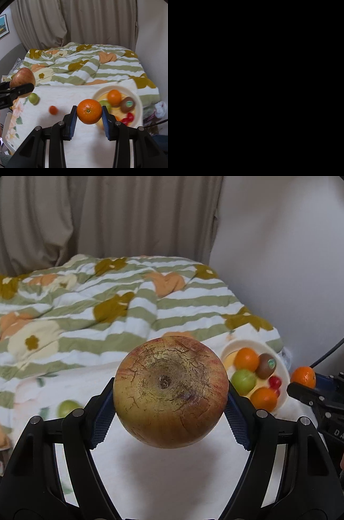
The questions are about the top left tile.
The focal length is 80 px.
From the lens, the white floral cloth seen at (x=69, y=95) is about fourteen inches away.
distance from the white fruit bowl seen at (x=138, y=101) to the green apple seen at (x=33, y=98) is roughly eighteen inches
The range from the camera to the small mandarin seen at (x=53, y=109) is eleven inches.
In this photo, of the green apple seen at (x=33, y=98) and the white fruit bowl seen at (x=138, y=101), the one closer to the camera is the white fruit bowl.
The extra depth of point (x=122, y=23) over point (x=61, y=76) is six inches.
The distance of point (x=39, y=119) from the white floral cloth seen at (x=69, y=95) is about seven inches.
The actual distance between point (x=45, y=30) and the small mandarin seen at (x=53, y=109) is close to fifty-three inches.
